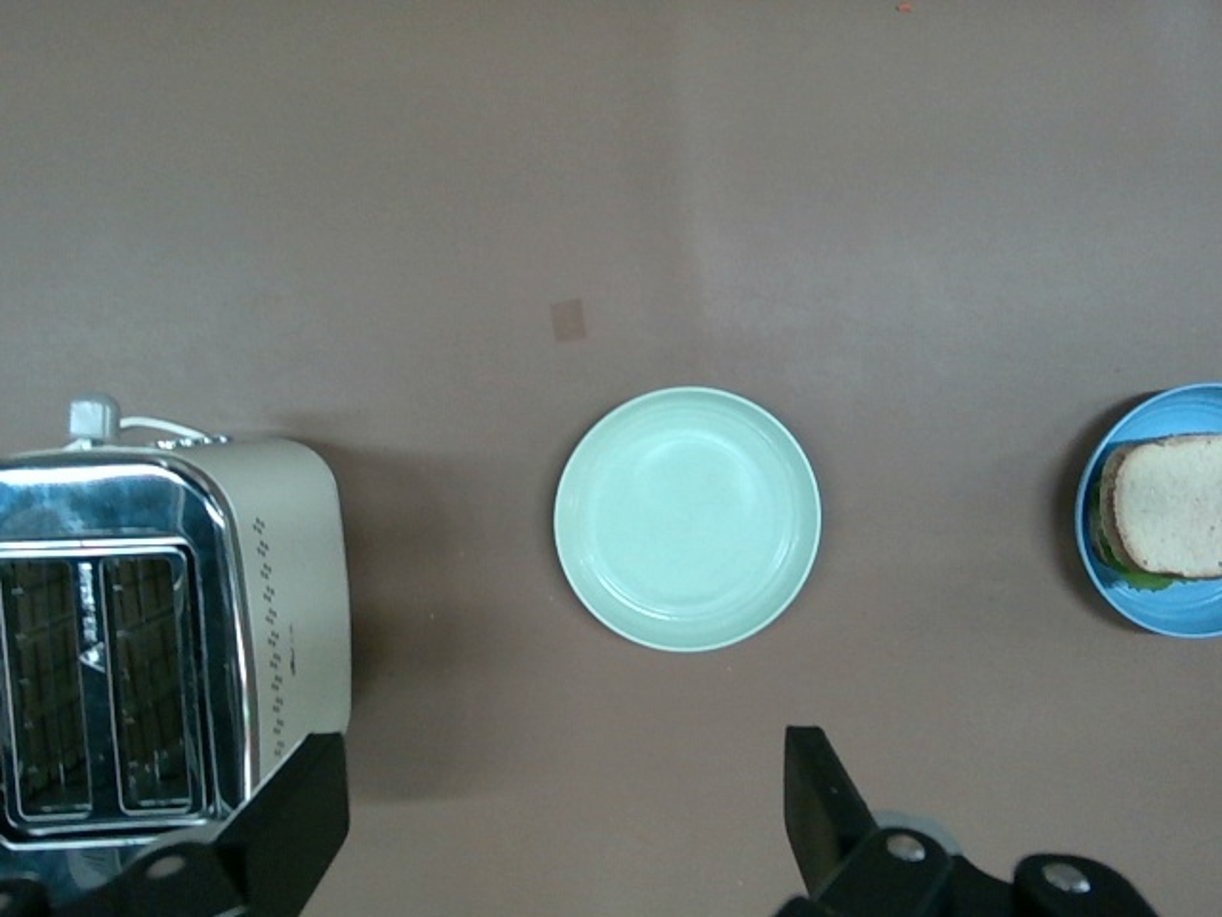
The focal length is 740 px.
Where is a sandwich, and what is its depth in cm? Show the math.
Location: (1167, 499)
Edge pixels: (1155, 440), (1155, 589)
Span in the image = 589 - 440 = 149 px
Actual span ~ 11.6 cm
Depth = focal length * actual span / span in the image = 740 * 11.6 / 149 = 57.6 cm
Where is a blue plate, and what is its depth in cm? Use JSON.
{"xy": [1152, 608], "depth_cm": 58.0}
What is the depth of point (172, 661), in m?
0.423
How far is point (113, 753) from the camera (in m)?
0.394
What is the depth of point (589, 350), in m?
0.562
